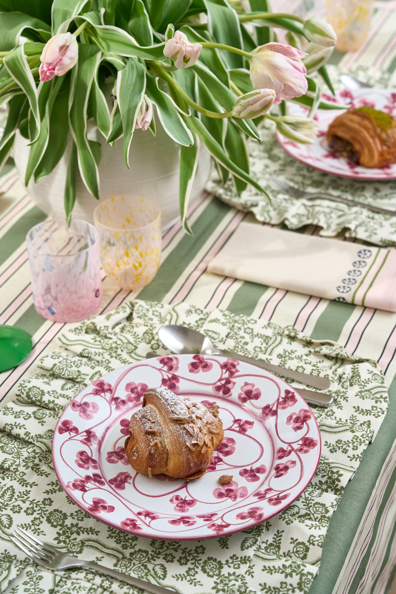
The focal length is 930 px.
Query: Say the depth of the pink speckled drinking glass at column 65, row 269.
[1] 177 centimetres
[2] 104 centimetres
Result: 2
Query: Estimate depth: the white ceramic vase at column 119, row 176.
[1] 223 centimetres
[2] 456 centimetres
[3] 109 centimetres
[4] 53 centimetres
Result: 3
Query: Please give distance of the pink floral plate at column 180, row 504 from the pink speckled drinking glass at column 65, row 269.
[1] 23 centimetres
[2] 32 centimetres
[3] 46 centimetres
[4] 65 centimetres
Result: 2
Query: Quick one: depth of the yellow speckled drinking glass at column 129, row 240?
[1] 426 centimetres
[2] 170 centimetres
[3] 108 centimetres
[4] 269 centimetres
Result: 3
Query: How far does the camera sit from the pink floral plate at column 180, row 504?
[1] 84 centimetres
[2] 127 centimetres
[3] 56 centimetres
Result: 1
